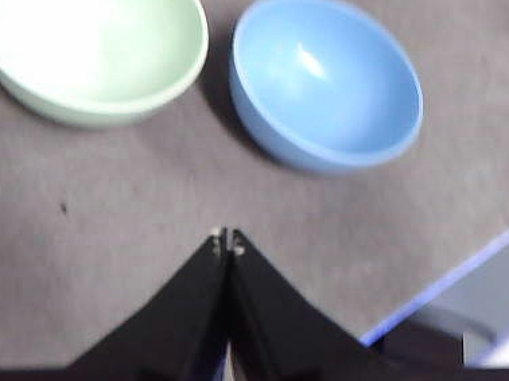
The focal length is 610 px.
Move the jaws to point at the blue strip: how far each way? Give it in inches. A rough figure will do. Answer in a sentence.

Move 8 inches right and 7 inches down.

What's the spacing between the jaw tips and the blue bowl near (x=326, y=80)? Give it in inches. A rough figure will do. Tell me briefly.

Something like 14 inches.

How far to go forward till I'm level with the blue strip? Give it in inches. A rough figure will do. Answer in a sentence.

It's 11 inches.

